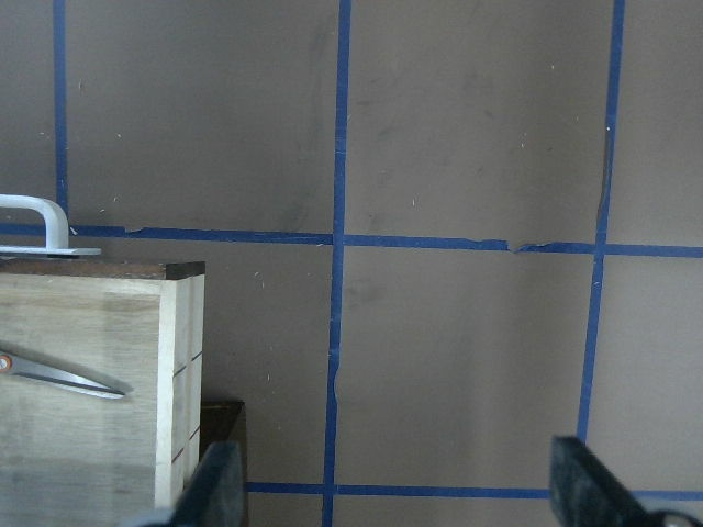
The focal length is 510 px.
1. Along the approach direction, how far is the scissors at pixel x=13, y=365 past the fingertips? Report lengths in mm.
179
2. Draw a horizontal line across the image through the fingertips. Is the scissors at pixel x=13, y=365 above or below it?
above
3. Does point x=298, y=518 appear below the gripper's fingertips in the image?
yes
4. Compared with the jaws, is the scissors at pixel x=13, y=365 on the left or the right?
left
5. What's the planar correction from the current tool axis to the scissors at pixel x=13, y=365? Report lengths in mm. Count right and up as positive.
[-241, -26]
